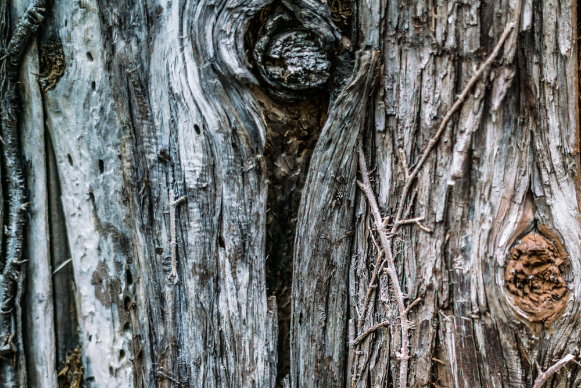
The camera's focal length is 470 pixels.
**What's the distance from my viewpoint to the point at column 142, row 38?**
Somewhere near 32.8 cm.

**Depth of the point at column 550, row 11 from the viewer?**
Around 30.5 cm.

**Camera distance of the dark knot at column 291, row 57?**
I'd estimate 31.4 cm.

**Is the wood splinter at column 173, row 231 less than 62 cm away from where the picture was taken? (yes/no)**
Yes

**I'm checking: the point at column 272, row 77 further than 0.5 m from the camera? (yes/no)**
No

